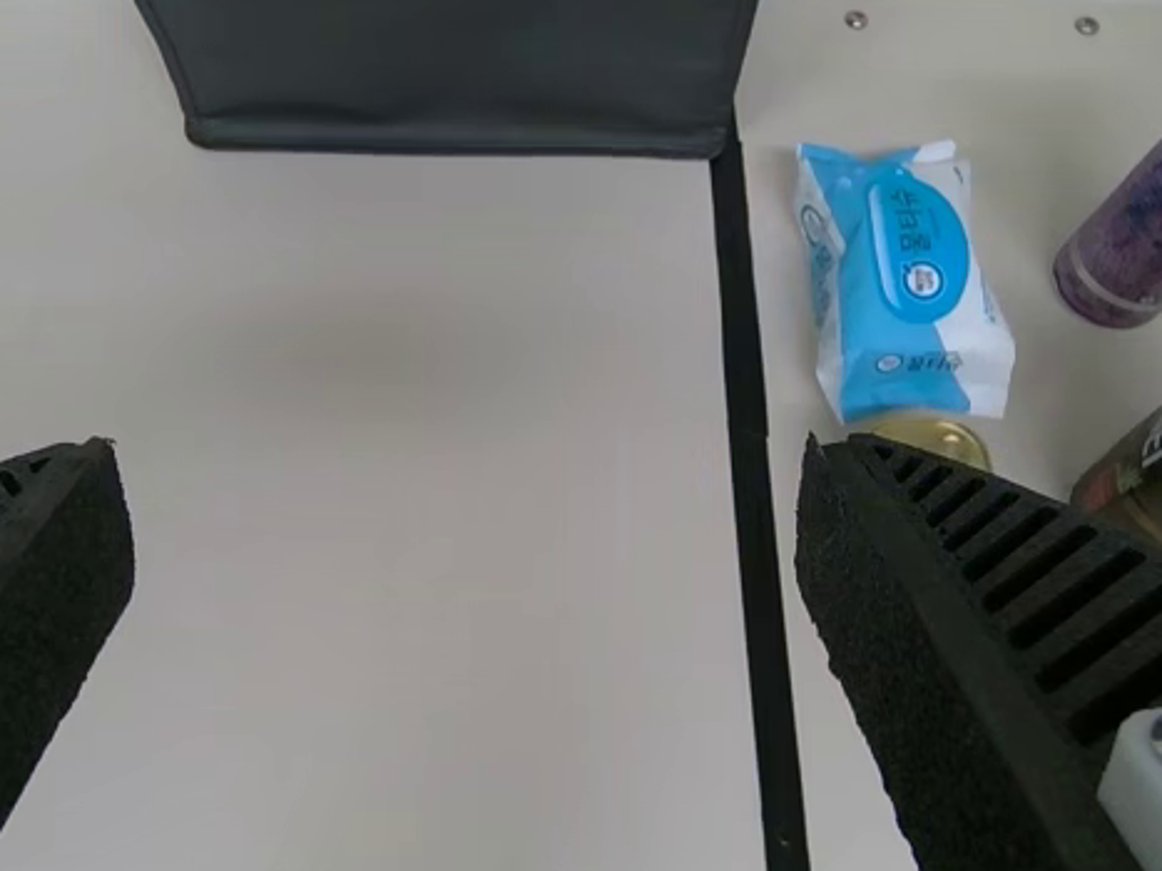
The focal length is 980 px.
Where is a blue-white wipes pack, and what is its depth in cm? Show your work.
Pixel: (916, 339)
Opposite edges: (813, 292), (978, 270)
Apparent size = √((978 − 813)² + (292 − 270)²) = 166 px
Real size ≈ 7.5 cm
Depth = focal length × real size / apparent size = 980 × 7.5 / 166 = 44.3 cm
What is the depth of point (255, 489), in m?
0.46
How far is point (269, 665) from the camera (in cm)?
42.4
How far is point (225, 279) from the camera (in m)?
0.51
